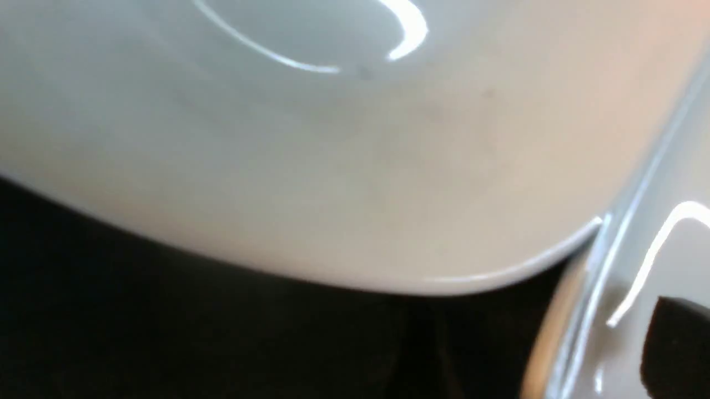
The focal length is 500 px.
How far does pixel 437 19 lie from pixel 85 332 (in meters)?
0.099

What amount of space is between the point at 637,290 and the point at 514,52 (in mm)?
72

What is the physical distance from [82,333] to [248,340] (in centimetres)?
3.4

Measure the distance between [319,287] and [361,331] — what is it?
0.049 feet

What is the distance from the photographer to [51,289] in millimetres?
103

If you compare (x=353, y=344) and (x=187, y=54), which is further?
(x=353, y=344)

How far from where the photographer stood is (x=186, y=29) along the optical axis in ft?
0.314

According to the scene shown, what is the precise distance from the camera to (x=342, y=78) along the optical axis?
0.107 meters

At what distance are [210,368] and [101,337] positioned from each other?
0.95 inches

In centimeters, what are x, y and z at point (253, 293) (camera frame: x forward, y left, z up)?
(11.4, 2.3, -2.1)

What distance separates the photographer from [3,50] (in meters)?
0.084

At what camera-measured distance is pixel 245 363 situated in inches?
4.62

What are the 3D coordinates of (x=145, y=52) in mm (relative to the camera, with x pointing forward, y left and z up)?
(92, 38, 26)

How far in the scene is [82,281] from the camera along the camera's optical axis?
10.4cm

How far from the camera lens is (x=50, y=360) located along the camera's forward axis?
0.348 feet

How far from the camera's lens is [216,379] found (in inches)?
4.59

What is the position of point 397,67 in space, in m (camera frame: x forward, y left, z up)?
(0.109, -0.009, 0.028)

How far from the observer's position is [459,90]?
0.365 feet

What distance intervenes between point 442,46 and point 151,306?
8.4cm
